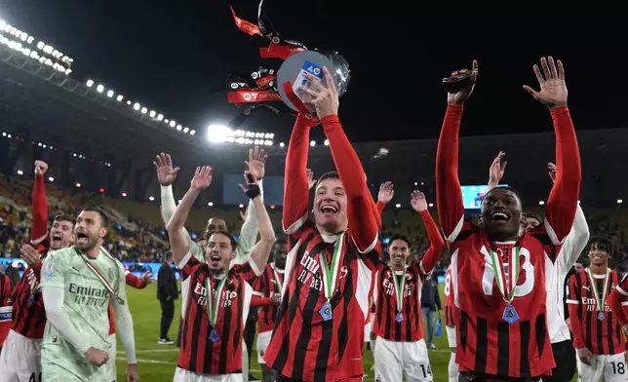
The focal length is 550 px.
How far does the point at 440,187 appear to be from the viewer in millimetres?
3324

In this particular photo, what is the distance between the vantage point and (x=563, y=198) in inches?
126

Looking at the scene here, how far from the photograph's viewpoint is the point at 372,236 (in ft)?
9.86

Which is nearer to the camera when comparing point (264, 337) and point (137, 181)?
point (264, 337)

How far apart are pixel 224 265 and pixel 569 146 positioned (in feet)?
10.9

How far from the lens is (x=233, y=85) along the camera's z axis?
527 centimetres

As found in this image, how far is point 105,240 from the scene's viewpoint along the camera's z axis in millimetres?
32188

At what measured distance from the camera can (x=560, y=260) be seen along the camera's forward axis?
12.3ft

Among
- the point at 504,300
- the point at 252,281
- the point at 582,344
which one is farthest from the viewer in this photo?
the point at 582,344

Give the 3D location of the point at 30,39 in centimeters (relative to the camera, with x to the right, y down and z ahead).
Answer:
(-1472, -788, 2861)

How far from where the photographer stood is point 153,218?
42.0 metres

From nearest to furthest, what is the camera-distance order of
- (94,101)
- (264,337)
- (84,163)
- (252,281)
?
(252,281)
(264,337)
(94,101)
(84,163)

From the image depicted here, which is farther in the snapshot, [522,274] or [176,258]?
[176,258]

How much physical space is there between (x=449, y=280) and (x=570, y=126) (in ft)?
19.6

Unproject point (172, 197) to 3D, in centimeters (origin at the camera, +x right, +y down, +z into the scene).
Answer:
(-138, 6, 536)

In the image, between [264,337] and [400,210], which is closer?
[264,337]

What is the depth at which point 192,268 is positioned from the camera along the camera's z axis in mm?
5336

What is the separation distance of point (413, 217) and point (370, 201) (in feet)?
133

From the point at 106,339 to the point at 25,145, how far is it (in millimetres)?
34123

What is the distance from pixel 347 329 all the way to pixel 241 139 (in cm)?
4220

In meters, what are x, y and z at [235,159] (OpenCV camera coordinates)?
(-6.36, -2.57, 44.62)

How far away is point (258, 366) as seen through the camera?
1080 cm

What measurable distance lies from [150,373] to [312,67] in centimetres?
808
